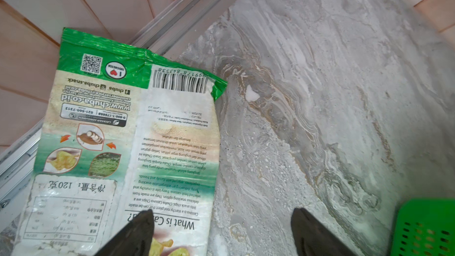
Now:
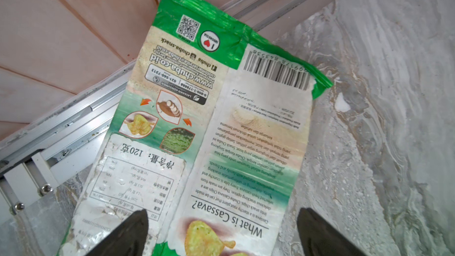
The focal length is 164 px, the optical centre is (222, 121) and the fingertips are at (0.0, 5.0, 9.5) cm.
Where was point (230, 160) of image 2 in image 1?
[158, 168]
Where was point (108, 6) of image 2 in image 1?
[6, 64]
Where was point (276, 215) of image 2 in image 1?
[204, 206]
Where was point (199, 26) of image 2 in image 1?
[102, 60]
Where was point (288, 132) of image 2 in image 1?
[200, 132]
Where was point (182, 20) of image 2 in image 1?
[84, 58]
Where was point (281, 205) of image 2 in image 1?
[207, 196]
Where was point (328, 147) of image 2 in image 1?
[247, 134]
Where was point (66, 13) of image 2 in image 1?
out of view
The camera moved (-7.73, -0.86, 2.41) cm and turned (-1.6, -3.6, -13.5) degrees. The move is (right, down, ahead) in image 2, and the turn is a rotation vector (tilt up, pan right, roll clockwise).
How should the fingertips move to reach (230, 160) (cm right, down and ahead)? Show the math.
Match in image 1: (158, 168)
Lens distortion: small
With the camera's turn undone = (158, 168) rotated by (1.6, 3.6, 13.5) degrees = (162, 148)
Parallax in x = 162 - 230 = -68 px
Pixels from centre = 162 - 222 = -60 px
Depth = (focal length * move right - pixels from centre * move ahead) / parallax = (164 * (-7.73) - (-60) * 2.41) / (-68) = (-1267.72 - (-144.6)) / (-68) = -1123.12 / (-68) = 16.5 cm
Right of the camera ≈ 0.8 cm
Down from the camera ≈ 3.6 cm
From the fingertips = (right, down, depth) - fingertips = (0.8, 3.6, 16.5) - (0.0, 5.0, 9.5) = (0.8, -1.4, 7.0) cm
Is that point where the fingertips would close? no
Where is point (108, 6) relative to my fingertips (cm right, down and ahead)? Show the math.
Match in image 1: (6, 64)
Lens distortion: small
With the camera's turn undone = (6, 64) rotated by (1.6, 3.6, 13.5) degrees = (47, 18)
Parallax in x = 47 - 108 = -61 px
Pixels from centre = 47 - 222 = -175 px
Depth = (focal length * move right - pixels from centre * move ahead) / parallax = (164 * (-7.73) - (-175) * 2.41) / (-61) = (-1267.72 - (-421.75)) / (-61) = -845.97 / (-61) = 13.9 cm
Right of the camera ≈ -9.7 cm
Down from the camera ≈ -9.1 cm
From the fingertips = (right, down, depth) - fingertips = (-9.7, -9.1, 13.9) - (0.0, 5.0, 9.5) = (-9.7, -14.1, 4.4) cm
Is that point where the fingertips would close? no
